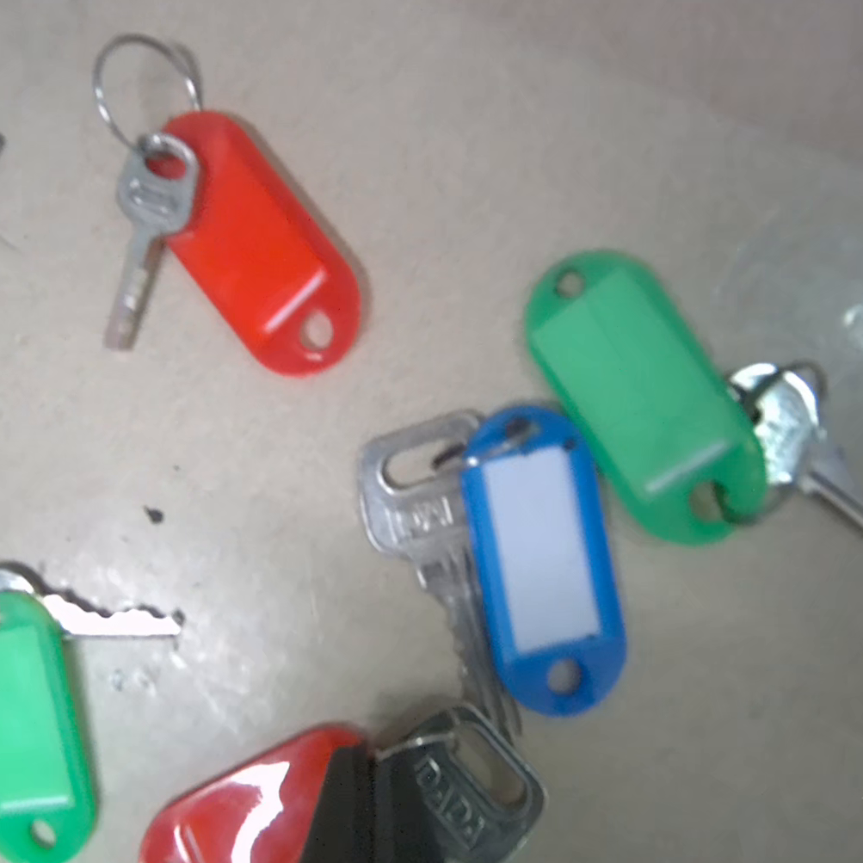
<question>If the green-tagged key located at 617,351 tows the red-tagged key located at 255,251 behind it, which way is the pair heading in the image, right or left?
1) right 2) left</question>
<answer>1</answer>
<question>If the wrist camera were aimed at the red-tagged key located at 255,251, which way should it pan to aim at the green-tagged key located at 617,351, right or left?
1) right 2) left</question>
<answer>1</answer>
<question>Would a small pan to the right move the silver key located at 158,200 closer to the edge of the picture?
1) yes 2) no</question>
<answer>1</answer>
